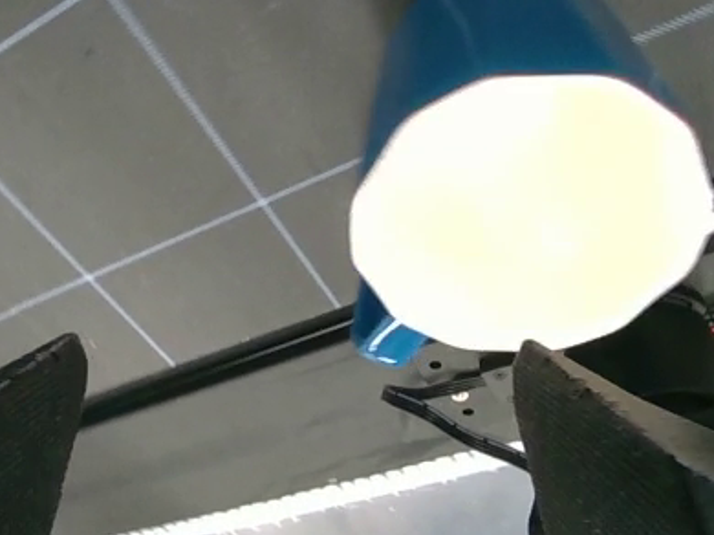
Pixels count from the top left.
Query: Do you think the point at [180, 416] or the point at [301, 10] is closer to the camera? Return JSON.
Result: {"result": "point at [301, 10]"}
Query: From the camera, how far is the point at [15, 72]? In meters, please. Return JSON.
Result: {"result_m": 0.278}
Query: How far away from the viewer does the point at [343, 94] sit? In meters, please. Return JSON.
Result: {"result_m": 0.278}
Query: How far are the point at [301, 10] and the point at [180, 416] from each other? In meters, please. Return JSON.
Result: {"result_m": 0.252}
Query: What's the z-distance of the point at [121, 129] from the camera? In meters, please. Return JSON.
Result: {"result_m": 0.292}
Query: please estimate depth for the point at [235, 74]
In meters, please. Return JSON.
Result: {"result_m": 0.274}
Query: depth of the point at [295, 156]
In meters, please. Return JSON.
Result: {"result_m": 0.297}
